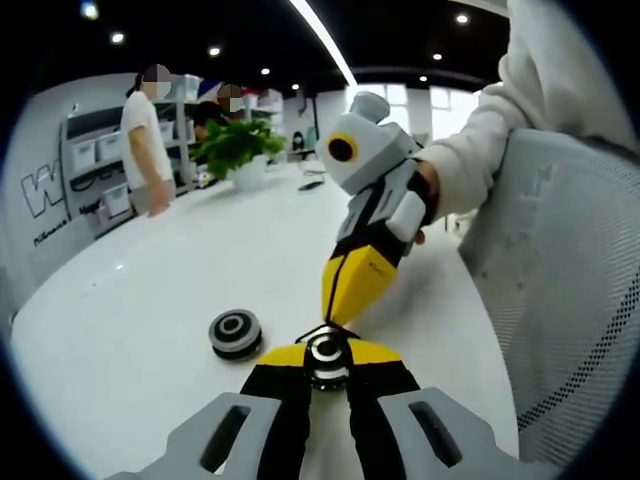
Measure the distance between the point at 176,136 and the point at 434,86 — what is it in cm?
523.6

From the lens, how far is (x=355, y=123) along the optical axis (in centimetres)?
15.3

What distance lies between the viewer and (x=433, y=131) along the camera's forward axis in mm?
3919

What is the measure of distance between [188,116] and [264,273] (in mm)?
3121

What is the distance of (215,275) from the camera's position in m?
0.239

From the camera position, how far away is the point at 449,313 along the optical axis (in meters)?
0.155

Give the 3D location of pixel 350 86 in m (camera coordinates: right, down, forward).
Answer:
(0.627, -3.831, 4.055)

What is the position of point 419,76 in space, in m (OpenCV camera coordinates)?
(2.103, -3.732, 3.229)

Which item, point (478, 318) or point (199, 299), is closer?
point (478, 318)

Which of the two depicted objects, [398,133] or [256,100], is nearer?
[398,133]

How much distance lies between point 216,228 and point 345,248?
347mm

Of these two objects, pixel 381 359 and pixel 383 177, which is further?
pixel 383 177

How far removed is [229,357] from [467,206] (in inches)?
10.96

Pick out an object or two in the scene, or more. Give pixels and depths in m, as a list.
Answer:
- wheel [328, 353]: 0.121 m

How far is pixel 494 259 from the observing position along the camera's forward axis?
0.633ft

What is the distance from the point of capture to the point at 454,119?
361.8 cm

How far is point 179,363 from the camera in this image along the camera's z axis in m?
0.121

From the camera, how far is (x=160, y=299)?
19.4 centimetres
